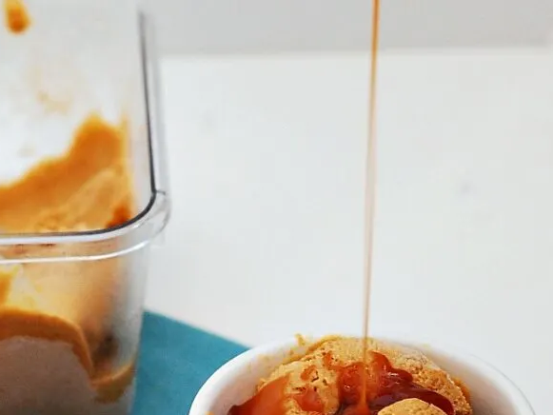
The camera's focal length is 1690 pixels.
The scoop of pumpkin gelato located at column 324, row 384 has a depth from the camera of 0.454 m.
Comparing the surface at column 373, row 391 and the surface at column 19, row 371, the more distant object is the surface at column 19, row 371.
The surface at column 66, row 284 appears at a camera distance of 0.532 m.
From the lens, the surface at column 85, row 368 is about 0.546 m away.
